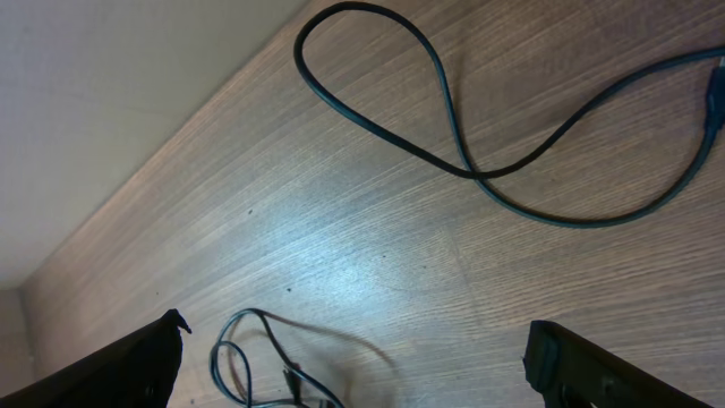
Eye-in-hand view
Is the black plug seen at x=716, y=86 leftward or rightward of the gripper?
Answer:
right
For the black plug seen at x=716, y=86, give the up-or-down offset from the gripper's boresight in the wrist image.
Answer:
up: 4.2 cm
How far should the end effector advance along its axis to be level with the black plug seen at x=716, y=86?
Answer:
17.6 cm
